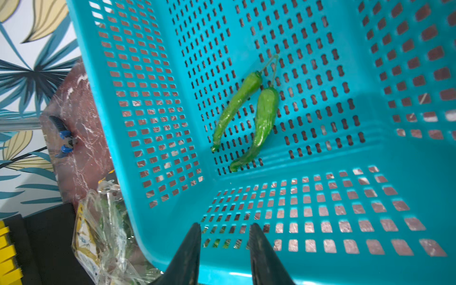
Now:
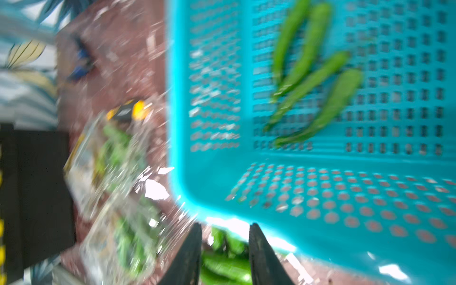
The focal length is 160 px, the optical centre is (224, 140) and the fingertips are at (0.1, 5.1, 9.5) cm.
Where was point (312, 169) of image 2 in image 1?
[266, 184]
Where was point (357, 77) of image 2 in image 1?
[272, 94]
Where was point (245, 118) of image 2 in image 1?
[203, 150]
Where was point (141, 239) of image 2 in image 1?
out of view
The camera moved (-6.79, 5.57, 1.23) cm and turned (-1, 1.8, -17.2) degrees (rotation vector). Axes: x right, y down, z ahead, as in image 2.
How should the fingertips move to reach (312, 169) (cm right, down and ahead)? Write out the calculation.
Match in image 1: (266, 184)
Lens distortion: small
Without the rotation = (266, 184) rotated by (1, -1.8, 17.2) degrees = (246, 190)
Parallax in x = 246 - 312 = -66 px
Pixels from centre = 246 - 224 = 22 px
Depth = (focal length * move right - pixels from centre * move ahead) / parallax = (160 * (-6.79) - 22 * 1.23) / (-66) = (-1086.4 - 27.06) / (-66) = -1113.46 / (-66) = 16.9 cm
Right of the camera ≈ 9.3 cm
Down from the camera ≈ 2.9 cm
Offset = (right, down, depth) - fingertips = (9.3, 2.9, 16.9) - (0.1, 5.1, 9.5) = (9.2, -2.2, 7.4) cm
Between the fingers? no
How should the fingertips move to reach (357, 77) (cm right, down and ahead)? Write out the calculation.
Match in image 1: (272, 94)
Lens distortion: small
Without the rotation = (272, 94) rotated by (1, -1.8, 17.2) degrees = (279, 107)
Parallax in x = 279 - 357 = -78 px
Pixels from centre = 279 - 224 = 55 px
Depth = (focal length * move right - pixels from centre * move ahead) / parallax = (160 * (-6.79) - 55 * 1.23) / (-78) = (-1086.4 - 67.65) / (-78) = -1154.05 / (-78) = 14.8 cm
Right of the camera ≈ 12.4 cm
Down from the camera ≈ -5.4 cm
Offset = (right, down, depth) - fingertips = (12.4, -5.4, 14.8) - (0.1, 5.1, 9.5) = (12.3, -10.5, 5.3) cm
Between the fingers? no
